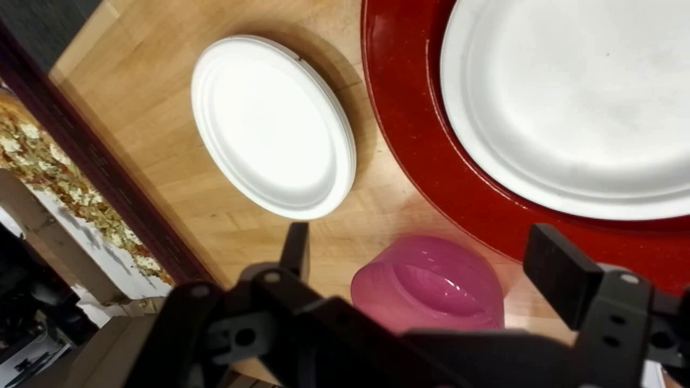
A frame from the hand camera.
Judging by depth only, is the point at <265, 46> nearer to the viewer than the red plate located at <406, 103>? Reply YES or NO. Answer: NO
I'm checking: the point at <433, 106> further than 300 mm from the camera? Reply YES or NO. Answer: NO
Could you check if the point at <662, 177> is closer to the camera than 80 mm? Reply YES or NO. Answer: NO
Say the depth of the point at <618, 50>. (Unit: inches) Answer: 6.8 in
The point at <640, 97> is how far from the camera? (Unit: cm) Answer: 17.8 cm
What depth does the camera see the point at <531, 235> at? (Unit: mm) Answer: 156 mm
